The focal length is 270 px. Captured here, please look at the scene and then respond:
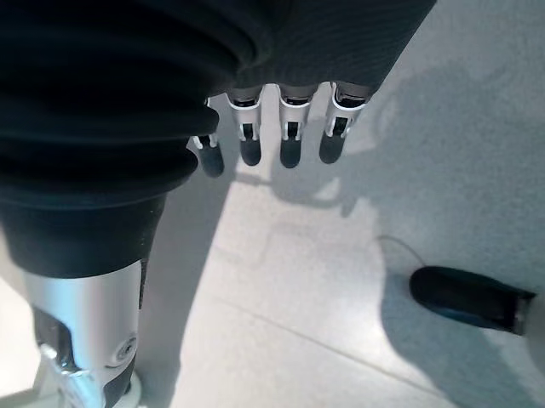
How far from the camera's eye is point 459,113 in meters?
0.395

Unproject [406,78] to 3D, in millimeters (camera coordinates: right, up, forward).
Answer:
(234, 222, 429)

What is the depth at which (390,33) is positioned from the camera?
83 mm

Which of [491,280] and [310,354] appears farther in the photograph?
[310,354]

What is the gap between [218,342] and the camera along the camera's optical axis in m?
0.493

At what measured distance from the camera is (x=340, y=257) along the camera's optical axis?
0.434 meters

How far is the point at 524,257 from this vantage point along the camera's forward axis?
349 millimetres

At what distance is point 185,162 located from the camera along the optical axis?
7.2 centimetres

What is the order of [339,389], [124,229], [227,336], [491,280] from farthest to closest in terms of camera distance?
[227,336]
[339,389]
[491,280]
[124,229]

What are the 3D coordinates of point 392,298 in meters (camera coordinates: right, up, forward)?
(0.198, -0.121, 0.401)

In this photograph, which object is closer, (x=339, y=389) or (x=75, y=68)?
(x=75, y=68)

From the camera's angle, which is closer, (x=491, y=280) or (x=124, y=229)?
(x=124, y=229)

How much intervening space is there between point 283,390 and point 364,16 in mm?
493

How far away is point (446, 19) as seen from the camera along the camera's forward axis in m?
0.417

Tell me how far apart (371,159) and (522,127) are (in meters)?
0.194

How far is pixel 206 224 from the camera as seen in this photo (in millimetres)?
542

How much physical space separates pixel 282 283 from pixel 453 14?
50.7 centimetres

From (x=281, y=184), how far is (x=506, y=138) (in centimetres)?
32.8

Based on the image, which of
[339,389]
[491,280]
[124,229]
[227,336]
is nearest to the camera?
[124,229]

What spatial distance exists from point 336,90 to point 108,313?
140 millimetres

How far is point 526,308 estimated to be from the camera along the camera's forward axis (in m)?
0.337

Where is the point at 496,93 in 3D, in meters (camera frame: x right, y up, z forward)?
(0.337, 0.177, 0.380)

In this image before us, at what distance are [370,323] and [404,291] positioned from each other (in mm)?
70
